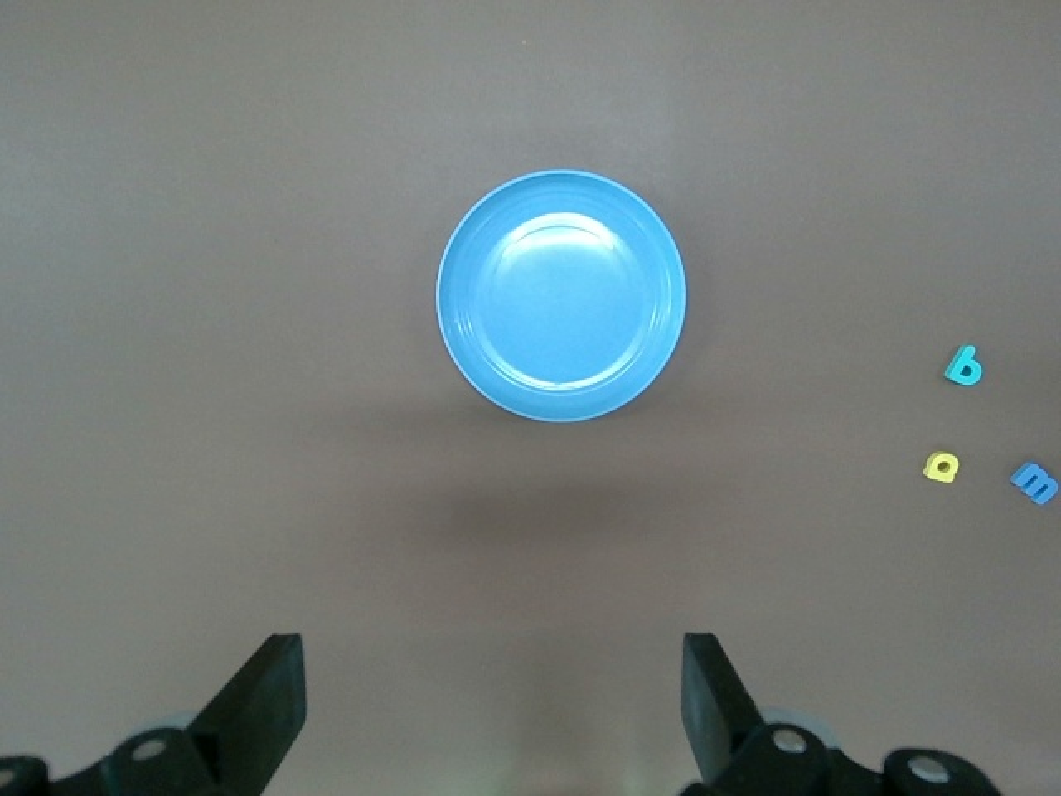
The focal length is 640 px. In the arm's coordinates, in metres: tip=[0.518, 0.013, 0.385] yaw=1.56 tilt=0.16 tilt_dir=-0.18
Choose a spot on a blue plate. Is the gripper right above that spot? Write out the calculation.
Blue plate: at (561, 277)
Spot straight below the gripper: (535, 365)
Offset right in the picture ~ 0.021 m
Offset up in the picture ~ 0.071 m
Picture right, in the arm's axes = (cos(yaw), sin(yaw)) = (cos(1.56), sin(1.56)) = (0.011, 1.000)
Picture up, in the arm's axes = (-sin(yaw), cos(yaw)) = (-1.000, 0.011)
Move = offset right * picture right + offset up * picture up = 0.021 * (0.011, 1.000) + 0.071 * (-1.000, 0.011) = (-0.071, 0.022) m
Goal = tip + move = (0.518, 0.013) + (-0.071, 0.022) = (0.447, 0.035) m
Length of the move = sqrt((-0.071)**2 + 0.022**2) = 0.074 m
Lined up (within 0.02 m)? 0.074 >= 0.02, so no
